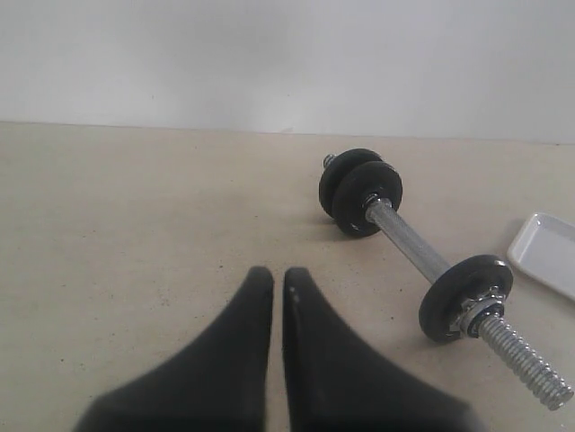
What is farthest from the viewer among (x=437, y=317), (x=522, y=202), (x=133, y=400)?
(x=522, y=202)

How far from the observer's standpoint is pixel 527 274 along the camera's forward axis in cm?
52.5

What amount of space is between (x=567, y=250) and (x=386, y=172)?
11.93 inches

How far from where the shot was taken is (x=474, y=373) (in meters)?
0.379

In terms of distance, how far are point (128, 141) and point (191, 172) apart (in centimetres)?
10.7

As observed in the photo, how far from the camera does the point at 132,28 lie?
558mm

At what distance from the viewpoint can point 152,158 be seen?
581 millimetres

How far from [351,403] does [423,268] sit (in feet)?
1.194

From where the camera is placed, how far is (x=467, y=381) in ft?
1.212

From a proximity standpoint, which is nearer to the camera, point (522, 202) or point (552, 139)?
point (522, 202)

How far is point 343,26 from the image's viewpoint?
668 mm

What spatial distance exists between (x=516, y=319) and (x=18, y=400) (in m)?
0.436

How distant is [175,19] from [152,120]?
147mm

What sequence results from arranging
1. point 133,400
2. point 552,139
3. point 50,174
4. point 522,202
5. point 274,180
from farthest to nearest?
1. point 552,139
2. point 522,202
3. point 274,180
4. point 50,174
5. point 133,400

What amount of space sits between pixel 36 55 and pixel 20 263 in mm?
281

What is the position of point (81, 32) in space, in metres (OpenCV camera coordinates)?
(-0.246, -0.196, 0.539)

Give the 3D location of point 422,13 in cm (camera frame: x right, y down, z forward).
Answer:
(21.7, -28.7, 70.6)

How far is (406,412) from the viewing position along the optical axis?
0.062 m

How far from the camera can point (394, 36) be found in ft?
2.332

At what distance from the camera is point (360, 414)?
6.1cm

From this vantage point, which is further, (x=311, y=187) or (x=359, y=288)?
(x=311, y=187)

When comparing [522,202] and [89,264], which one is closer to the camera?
[89,264]

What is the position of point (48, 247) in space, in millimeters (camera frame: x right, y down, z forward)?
(-213, 47, 401)
